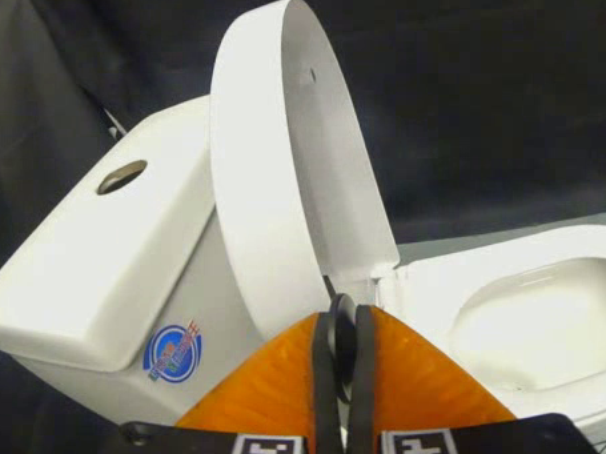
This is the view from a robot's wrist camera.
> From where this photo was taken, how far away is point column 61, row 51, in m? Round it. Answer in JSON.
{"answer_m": 0.93}
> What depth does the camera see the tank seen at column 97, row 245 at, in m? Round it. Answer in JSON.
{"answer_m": 0.26}
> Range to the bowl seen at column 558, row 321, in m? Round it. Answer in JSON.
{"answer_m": 0.56}
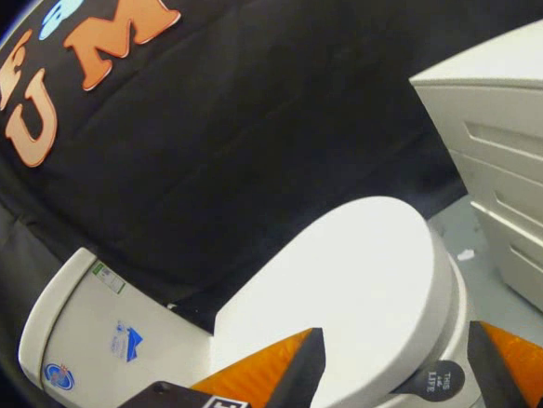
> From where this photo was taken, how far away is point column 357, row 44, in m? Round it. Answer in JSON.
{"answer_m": 0.84}
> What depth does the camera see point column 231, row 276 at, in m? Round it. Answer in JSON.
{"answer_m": 1.26}
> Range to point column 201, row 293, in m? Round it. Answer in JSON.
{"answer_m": 1.30}
